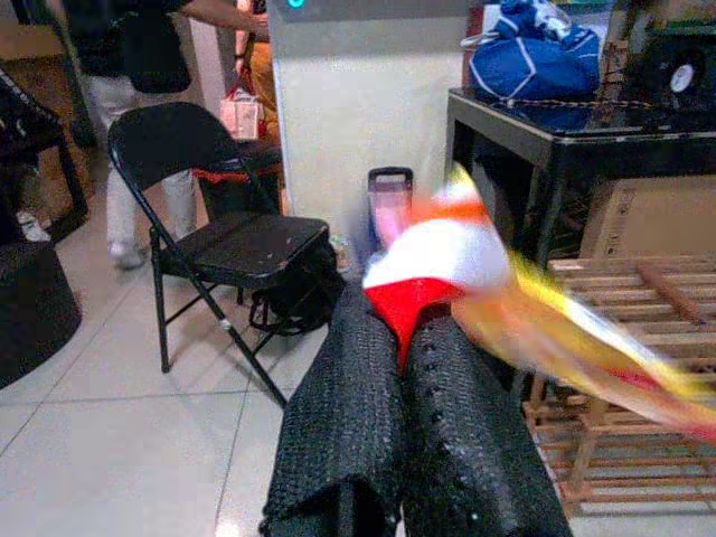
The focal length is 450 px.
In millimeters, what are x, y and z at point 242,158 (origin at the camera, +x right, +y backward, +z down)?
(-333, -1294, -304)

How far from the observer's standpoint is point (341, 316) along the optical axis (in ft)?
0.255

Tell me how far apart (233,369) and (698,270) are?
109.7cm

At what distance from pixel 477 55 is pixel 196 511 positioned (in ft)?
3.994

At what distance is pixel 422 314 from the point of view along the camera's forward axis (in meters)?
0.081

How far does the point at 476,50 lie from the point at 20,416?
1.477m

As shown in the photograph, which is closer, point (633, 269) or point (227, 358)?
point (633, 269)

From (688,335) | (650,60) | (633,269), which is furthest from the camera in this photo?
(650,60)

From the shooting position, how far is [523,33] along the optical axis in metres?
1.094

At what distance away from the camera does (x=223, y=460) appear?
3.256ft

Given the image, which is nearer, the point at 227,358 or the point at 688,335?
the point at 688,335

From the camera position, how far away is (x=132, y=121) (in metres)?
1.024

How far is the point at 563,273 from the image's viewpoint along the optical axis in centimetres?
81.4

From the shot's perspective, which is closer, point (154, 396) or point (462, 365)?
point (462, 365)

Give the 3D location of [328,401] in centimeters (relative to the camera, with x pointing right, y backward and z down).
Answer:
(-0.4, -6.2, 1.9)

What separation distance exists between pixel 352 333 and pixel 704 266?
0.980 meters

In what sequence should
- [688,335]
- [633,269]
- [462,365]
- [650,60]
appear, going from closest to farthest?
[462,365] < [688,335] < [633,269] < [650,60]

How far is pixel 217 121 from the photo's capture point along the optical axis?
50.03 inches

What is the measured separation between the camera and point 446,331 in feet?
0.244

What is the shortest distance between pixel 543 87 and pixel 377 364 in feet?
3.677

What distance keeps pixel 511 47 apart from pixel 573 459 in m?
0.943

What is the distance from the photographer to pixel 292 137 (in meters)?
1.420

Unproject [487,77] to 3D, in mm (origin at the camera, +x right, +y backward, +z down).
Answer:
(315, -1090, -454)
